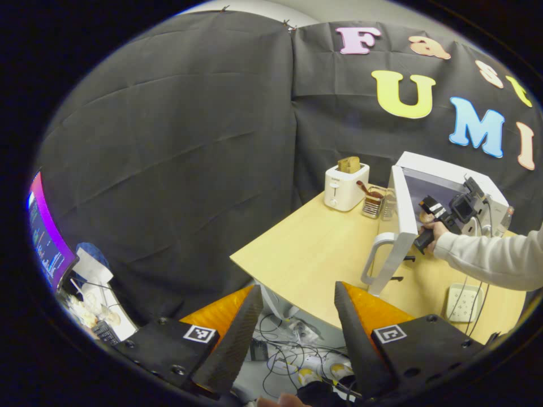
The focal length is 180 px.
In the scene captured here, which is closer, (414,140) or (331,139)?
(414,140)

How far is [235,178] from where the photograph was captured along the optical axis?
2.880 feet

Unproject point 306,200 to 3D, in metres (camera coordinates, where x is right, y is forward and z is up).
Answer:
(0.256, 1.294, 0.021)

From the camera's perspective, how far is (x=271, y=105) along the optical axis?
84.2cm

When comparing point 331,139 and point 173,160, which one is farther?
point 331,139

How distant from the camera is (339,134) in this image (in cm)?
92.4

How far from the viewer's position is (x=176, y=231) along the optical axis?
2.425 ft

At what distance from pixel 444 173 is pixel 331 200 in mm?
485

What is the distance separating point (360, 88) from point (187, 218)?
3.770 feet

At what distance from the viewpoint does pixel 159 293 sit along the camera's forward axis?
717mm

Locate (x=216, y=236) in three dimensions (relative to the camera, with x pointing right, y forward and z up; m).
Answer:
(-0.294, 0.903, -0.190)

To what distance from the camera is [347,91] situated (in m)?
0.744

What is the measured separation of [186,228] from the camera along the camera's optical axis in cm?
77.3

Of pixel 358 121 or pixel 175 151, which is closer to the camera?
pixel 175 151

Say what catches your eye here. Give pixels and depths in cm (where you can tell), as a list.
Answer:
- white power strip (462, 302)
- lit monitor (46, 234)
- microwave oven (446, 180): 35.1 cm
- wooden table (309, 260): 51.4 cm
- pale sleeve (501, 258)
- floor (278, 379)

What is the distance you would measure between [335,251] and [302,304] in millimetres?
226

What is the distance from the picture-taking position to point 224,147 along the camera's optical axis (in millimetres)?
778

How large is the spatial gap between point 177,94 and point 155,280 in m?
0.960
